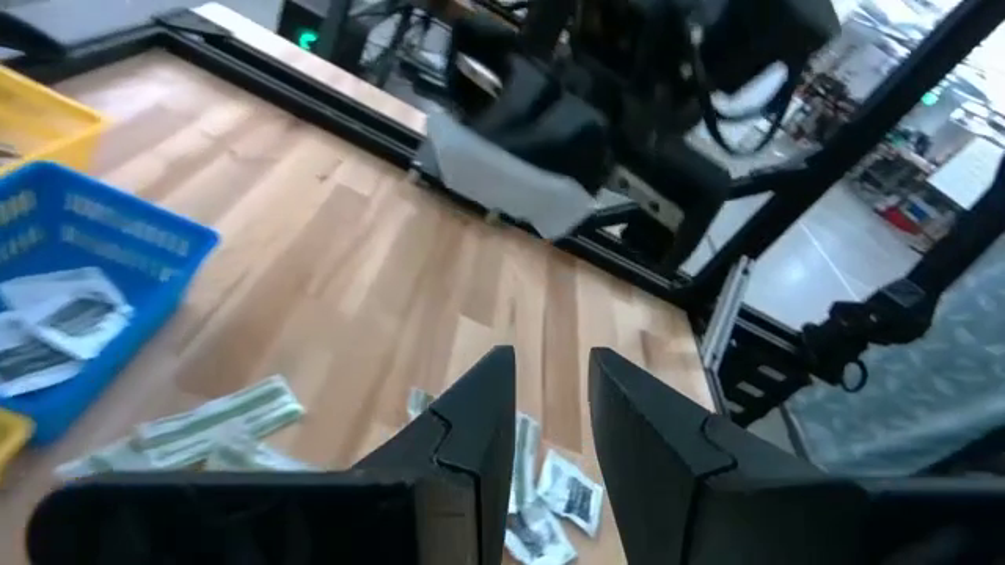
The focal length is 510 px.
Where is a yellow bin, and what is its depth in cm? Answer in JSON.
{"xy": [51, 126], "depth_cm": 36.2}
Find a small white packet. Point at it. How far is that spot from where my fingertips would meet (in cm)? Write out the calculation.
Where the fingertips would meet: at (553, 375), depth ~ 11.0 cm
Small white packet: at (570, 493), depth ~ 39.3 cm
Forward = object depth - fingertip depth = 39.3 - 11.0 = 28.3 cm
Right of the fingertips ~ 4.0 cm
Down from the fingertips ~ 14.1 cm
Straight-line distance = sqrt(forward**2 + right**2 + down**2) = sqrt(28.3**2 + 4.0**2 + 14.1**2) = 31.9 cm
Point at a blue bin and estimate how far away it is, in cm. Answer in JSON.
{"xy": [74, 225], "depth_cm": 33.0}
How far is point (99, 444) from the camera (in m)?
0.27
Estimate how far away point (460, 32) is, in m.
0.30
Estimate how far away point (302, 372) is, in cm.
36.0
